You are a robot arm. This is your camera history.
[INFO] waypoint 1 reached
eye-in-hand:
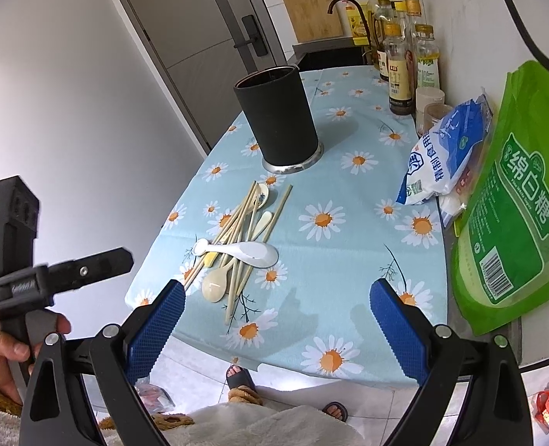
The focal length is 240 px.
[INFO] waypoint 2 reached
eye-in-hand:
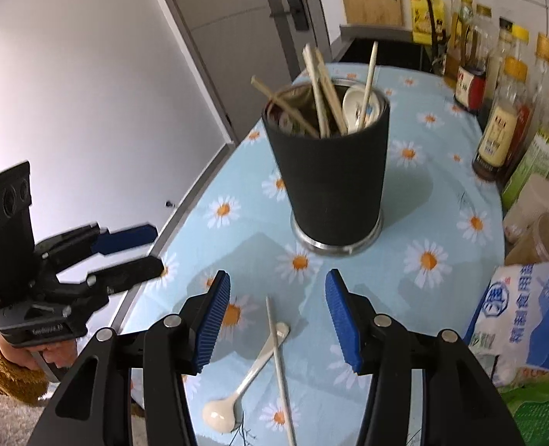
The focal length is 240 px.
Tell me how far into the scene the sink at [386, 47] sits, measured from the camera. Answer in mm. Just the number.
718
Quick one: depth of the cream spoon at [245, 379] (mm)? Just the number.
216
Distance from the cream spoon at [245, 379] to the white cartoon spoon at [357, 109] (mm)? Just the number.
299
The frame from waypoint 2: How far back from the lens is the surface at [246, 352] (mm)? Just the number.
235
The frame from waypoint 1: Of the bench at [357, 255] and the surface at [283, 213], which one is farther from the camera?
surface at [283, 213]
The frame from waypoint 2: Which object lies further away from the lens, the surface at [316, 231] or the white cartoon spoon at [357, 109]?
surface at [316, 231]
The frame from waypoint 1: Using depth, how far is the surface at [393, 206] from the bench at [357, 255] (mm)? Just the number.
91
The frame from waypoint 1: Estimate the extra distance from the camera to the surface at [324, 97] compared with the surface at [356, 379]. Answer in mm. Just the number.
379
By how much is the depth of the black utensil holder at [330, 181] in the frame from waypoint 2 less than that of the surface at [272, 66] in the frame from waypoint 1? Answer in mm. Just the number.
1031
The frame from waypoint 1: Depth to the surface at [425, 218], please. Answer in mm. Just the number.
268
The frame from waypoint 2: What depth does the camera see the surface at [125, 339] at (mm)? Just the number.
65
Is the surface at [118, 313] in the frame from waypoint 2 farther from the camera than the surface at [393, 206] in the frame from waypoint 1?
yes
